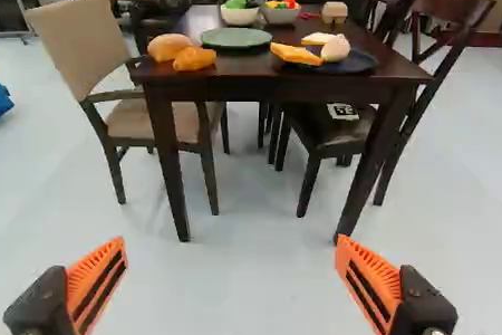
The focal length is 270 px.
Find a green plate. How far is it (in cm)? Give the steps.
Pixel: (224, 37)
Edges: (201, 38), (271, 38)
Size in the image = 271 − 201 = 70 px
Actual size ≈ 24.1 cm
Depth = focal length × actual size / size in the image = 270 × 24.1 / 70 = 93.0 cm
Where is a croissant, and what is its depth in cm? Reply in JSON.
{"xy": [194, 57], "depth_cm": 68.8}
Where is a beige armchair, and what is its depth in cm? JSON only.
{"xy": [78, 29], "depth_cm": 93.1}
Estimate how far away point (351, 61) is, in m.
0.728
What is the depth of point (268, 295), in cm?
100.3
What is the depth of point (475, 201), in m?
1.368
